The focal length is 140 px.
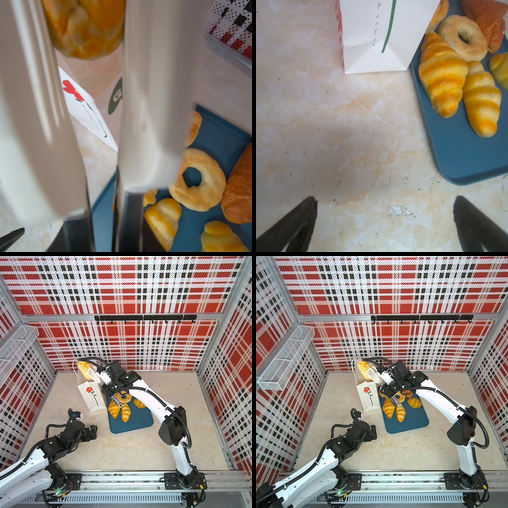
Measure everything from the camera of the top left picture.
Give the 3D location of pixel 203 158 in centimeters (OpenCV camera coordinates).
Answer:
(14.2, 5.8, 29.6)

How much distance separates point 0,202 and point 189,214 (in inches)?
16.90

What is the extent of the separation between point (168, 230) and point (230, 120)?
9.89 inches

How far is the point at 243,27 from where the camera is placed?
1.252ft

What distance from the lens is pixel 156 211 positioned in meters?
0.274

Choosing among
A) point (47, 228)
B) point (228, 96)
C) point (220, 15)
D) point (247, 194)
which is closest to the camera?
point (247, 194)

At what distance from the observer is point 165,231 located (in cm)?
26.0

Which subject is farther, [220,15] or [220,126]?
[220,15]

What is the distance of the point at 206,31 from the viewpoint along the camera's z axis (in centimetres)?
43.6

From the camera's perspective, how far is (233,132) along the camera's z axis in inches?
13.33

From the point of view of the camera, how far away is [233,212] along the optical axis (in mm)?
279

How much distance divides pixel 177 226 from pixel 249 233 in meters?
0.131

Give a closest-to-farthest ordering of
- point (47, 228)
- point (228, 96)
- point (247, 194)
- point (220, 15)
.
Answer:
1. point (247, 194)
2. point (47, 228)
3. point (228, 96)
4. point (220, 15)

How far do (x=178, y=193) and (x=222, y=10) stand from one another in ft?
1.369

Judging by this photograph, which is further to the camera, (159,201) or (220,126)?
(220,126)

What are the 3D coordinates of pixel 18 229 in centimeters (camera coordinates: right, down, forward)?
(-15.6, 14.2, 18.6)

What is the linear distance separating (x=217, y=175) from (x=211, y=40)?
1.069ft

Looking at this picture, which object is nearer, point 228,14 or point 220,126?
point 220,126

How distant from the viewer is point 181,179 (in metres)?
0.291

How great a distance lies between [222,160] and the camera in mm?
324

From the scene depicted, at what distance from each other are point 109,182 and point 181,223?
0.153m

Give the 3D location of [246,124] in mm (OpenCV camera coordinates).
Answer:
(251, -4, 349)

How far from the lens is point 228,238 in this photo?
0.262 meters
